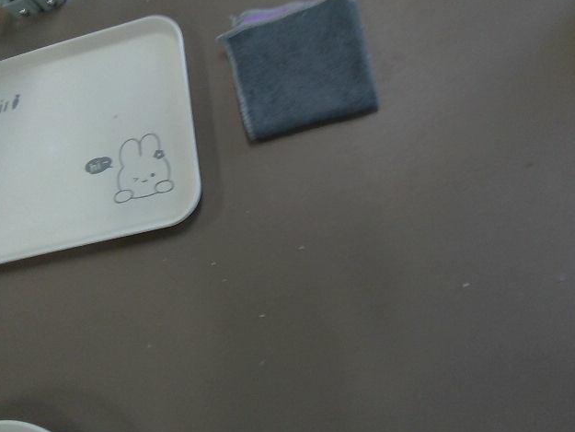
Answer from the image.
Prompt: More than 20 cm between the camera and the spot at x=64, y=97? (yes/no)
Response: yes

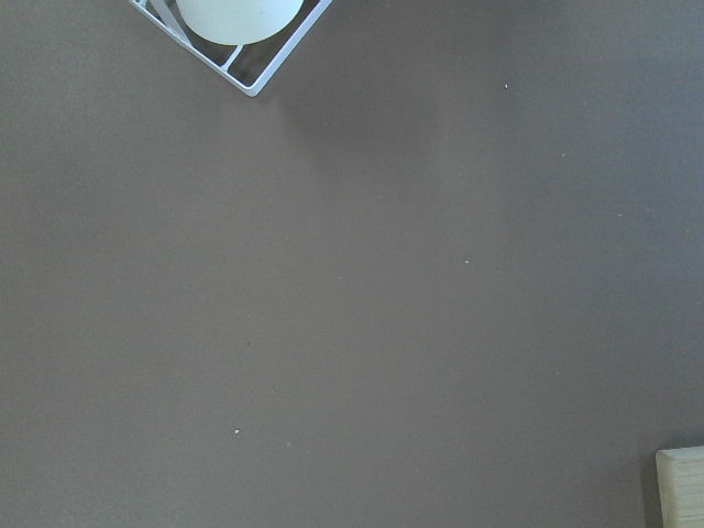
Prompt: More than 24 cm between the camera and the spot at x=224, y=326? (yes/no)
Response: yes

